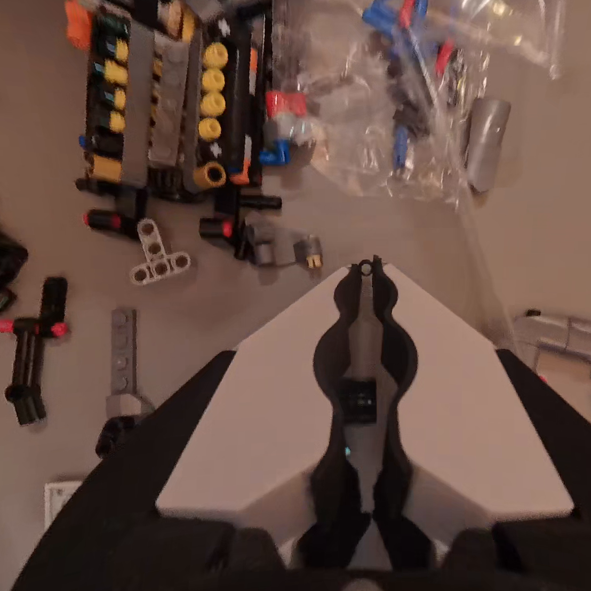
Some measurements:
I want the one farther from the camera, the spot at x=136, y=445 or the partly built lego assembly at x=165, y=108.
Looks like the partly built lego assembly at x=165, y=108.
I'd like the distance from the camera to the spot at x=468, y=269. Give it in metres.
It's roughly 0.164 metres from the lens.
The spot at x=417, y=11 is how far from the camera (metres)?
Somewhere near 0.167 metres.
Need depth of the spot at x=525, y=300 from the camera. Give it in metres.
Roughly 0.160 metres.
Find the distance between the partly built lego assembly at x=165, y=108 and the spot at x=173, y=297. Give it in metres.
I get 0.068 metres.
